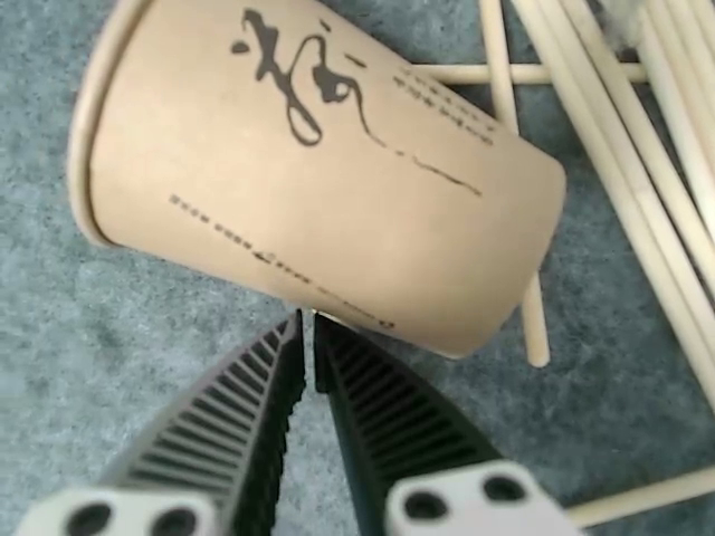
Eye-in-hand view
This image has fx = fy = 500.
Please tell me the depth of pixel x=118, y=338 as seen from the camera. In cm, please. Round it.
Around 15 cm.
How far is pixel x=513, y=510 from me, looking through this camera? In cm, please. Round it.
Around 7 cm.
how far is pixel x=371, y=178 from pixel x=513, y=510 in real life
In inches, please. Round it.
Around 2 in.
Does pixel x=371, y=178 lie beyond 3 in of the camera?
Yep.
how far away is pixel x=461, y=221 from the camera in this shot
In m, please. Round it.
Around 0.10 m.
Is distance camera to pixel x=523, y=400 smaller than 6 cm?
Nope.
